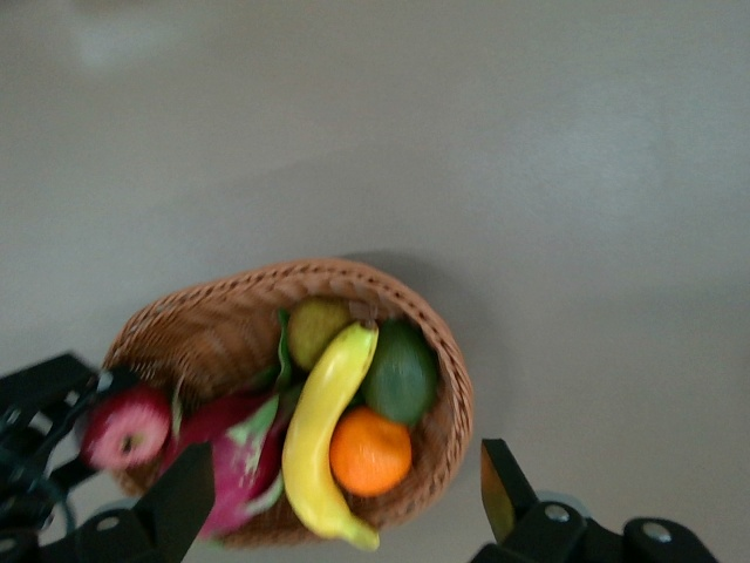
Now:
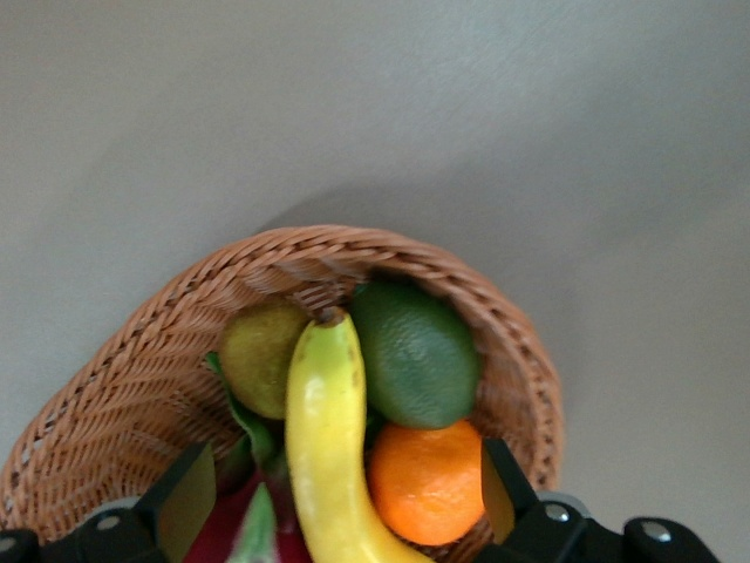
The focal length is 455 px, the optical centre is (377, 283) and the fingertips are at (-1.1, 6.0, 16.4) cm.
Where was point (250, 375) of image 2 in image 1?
[303, 334]
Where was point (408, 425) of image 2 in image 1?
[376, 410]
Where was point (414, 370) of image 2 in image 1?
[395, 381]
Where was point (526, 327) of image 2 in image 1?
[468, 392]
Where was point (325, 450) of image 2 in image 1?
[326, 395]
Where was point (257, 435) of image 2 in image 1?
[285, 370]
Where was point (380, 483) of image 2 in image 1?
[342, 435]
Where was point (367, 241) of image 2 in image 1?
[408, 298]
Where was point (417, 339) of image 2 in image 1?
[407, 366]
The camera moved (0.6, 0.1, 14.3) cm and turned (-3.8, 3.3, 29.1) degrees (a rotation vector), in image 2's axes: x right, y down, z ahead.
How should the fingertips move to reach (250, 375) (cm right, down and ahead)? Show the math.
Match in image 1: (303, 334)
Lens distortion: small
Corrected for the turn = (303, 334) rotated by (3.8, -3.3, -29.1) degrees = (304, 341)
Shift in x = 304 - 250 = 54 px
Pixels from centre = 304 - 377 = -73 px
Depth = (focal length · move right - pixels from centre · move ahead) / shift = (455 · 0.6 - (-73) · 14.3) / 54 = (273 - (-1043.9)) / 54 = 1316.9 / 54 = 24.4 cm
Right of the camera = (x - centre x) · depth / focal length = (250 - 377) · 24.4 / 455 = -6.8 cm
Down from the camera = (y - centre y) · depth / focal length = (375 - 283) · 24.4 / 455 = 4.9 cm
Offset = (right, down, depth) - fingertips = (-6.8, 4.9, 24.4) - (-1.1, 6.0, 16.4) = (-5.7, -1.1, 8.0) cm
Between the fingers? no
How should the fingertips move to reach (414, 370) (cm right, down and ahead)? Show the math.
Match in image 1: (395, 381)
Lens distortion: small
Corrected for the turn = (395, 381) rotated by (3.8, -3.3, -29.1) degrees = (407, 337)
Shift in y = 337 - 370 = -33 px
Pixels from centre = 337 - 283 = 54 px
Depth = (focal length · move down - pixels from centre · move ahead) / shift = (455 · 0.1 - 54 · 14.3) / (-33) = (45.5 - 772.2) / (-33) = -726.7 / (-33) = 22.0 cm
Right of the camera = (x - centre x) · depth / focal length = (414 - 377) · 22.0 / 455 = 1.8 cm
Down from the camera = (y - centre y) · depth / focal length = (370 - 283) · 22.0 / 455 = 4.2 cm
Offset = (right, down, depth) - fingertips = (1.8, 4.2, 22.0) - (-1.1, 6.0, 16.4) = (2.9, -1.8, 5.6) cm
Between the fingers? no
